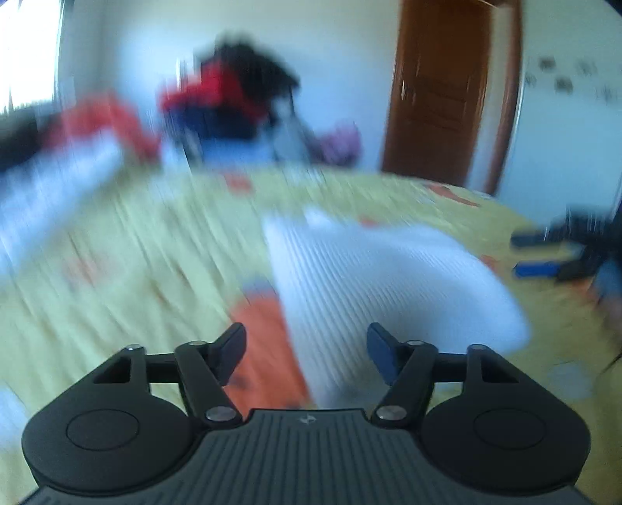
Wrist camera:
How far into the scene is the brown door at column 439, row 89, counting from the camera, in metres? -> Its depth is about 1.958 metres.
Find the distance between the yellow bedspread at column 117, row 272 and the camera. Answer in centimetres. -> Around 30.2 centimetres.
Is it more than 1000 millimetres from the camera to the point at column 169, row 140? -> no
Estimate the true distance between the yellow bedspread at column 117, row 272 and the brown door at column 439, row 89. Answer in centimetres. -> 257.4 centimetres
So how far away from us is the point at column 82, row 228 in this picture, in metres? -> 0.360 metres or so.
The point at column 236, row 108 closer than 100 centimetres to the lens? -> no
